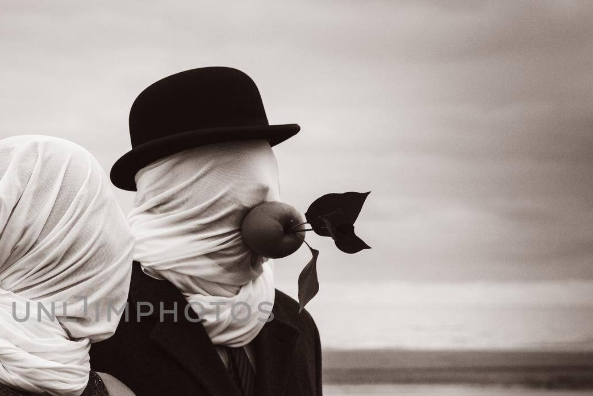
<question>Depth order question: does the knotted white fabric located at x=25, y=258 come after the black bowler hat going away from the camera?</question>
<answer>no</answer>
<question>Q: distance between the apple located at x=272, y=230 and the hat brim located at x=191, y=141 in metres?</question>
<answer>0.17m</answer>
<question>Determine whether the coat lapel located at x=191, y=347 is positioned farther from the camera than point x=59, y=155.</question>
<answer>yes</answer>
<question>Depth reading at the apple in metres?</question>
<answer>1.84m</answer>
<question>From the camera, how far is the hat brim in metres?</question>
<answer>1.87m</answer>
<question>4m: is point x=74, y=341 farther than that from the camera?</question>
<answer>no</answer>
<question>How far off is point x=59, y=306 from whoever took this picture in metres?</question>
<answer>1.62m</answer>
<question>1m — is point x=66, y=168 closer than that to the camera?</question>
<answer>no</answer>
